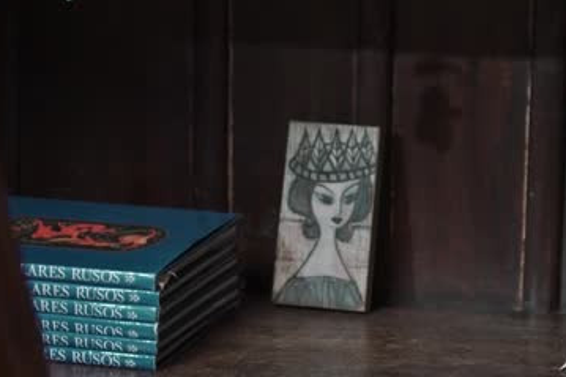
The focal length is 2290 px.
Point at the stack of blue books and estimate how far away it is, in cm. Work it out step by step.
Position in the image: (125, 278)
Edge pixels: (22, 270), (240, 286)
Size in pixels = √((240 - 22)² + (286 - 270)²) = 219 px
Real size ≈ 22.0 cm
Depth = focal length × real size / size in pixels = 2290 × 22.0 / 219 = 230.0 cm
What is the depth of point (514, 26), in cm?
243.9
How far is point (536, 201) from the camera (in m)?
2.458
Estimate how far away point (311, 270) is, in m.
2.459
